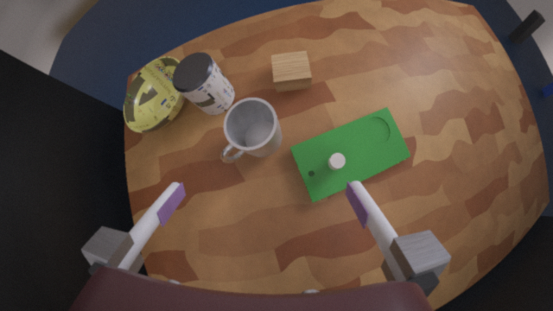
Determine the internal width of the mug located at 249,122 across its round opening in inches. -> 2.6 in
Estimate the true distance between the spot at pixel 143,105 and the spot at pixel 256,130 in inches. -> 10.9 in
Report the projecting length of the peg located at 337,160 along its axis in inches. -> 1.1 in
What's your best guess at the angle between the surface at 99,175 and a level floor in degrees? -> 90°
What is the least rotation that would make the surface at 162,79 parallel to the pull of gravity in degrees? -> 47°
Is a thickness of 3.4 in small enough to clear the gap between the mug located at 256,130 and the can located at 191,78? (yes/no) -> no
